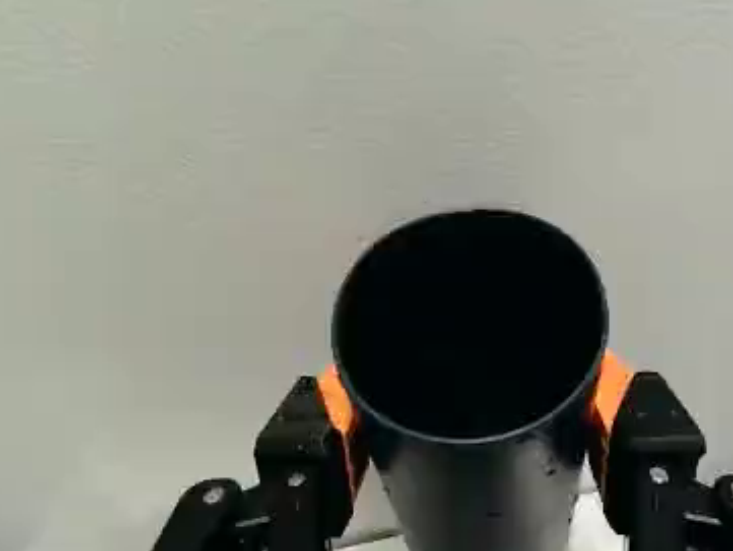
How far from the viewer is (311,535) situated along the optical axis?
11.6 cm

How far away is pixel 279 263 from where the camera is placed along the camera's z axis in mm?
198

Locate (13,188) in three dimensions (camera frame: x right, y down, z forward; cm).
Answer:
(-11.4, -2.9, 18.8)

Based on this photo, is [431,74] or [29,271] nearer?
[431,74]

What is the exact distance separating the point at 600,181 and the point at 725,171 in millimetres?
51

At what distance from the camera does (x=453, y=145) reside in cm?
16.5

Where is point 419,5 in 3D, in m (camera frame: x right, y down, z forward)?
(0.016, -0.080, 0.142)

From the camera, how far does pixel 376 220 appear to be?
0.606ft

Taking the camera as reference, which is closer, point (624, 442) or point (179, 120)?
point (624, 442)

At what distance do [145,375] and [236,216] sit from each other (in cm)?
9.4

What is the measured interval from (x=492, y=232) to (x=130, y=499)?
259mm

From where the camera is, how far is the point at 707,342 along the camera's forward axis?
0.211 meters

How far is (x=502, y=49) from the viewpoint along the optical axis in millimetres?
146

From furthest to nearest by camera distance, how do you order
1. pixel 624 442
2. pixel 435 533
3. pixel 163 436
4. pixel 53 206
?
pixel 163 436
pixel 53 206
pixel 435 533
pixel 624 442

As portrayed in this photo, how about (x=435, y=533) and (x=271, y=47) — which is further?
(x=271, y=47)

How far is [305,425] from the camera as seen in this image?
128mm

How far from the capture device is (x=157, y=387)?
24.1cm

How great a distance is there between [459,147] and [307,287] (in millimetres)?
83

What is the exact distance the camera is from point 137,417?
0.253 m

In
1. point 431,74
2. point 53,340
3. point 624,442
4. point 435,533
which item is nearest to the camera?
point 624,442

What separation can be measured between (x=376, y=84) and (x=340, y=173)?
3.4 centimetres

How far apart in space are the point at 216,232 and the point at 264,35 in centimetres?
7.3

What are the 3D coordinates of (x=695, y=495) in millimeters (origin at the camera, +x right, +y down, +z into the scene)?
(82, 56, 107)
